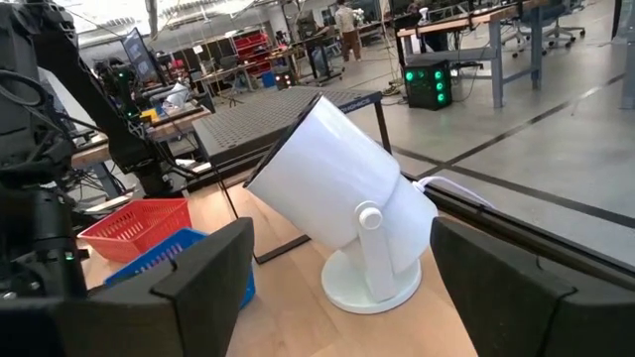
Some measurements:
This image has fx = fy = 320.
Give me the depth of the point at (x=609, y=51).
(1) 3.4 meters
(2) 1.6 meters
(1) 3.4 meters
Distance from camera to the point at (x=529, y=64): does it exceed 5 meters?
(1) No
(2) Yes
(1) No
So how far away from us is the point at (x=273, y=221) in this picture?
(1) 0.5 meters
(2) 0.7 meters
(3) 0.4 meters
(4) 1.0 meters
(1) 0.5 meters
